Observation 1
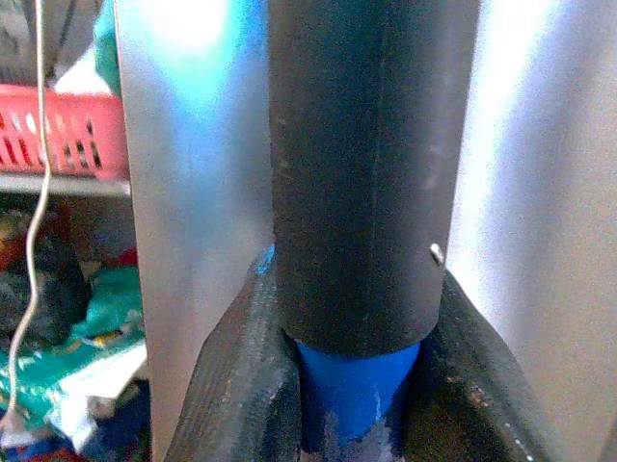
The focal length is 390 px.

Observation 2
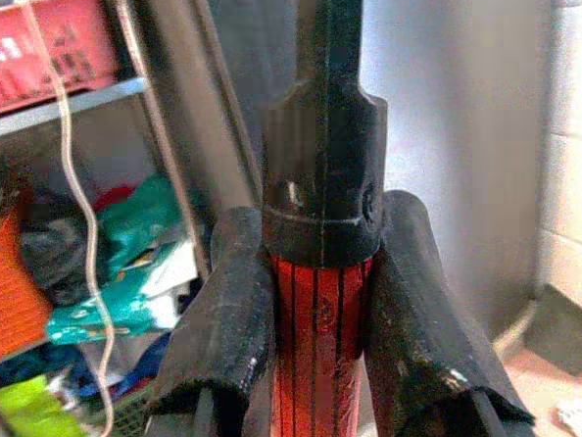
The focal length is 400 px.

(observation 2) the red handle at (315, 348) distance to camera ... 7.7 centimetres
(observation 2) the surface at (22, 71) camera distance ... 55.2 centimetres
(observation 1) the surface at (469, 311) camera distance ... 6.8 centimetres
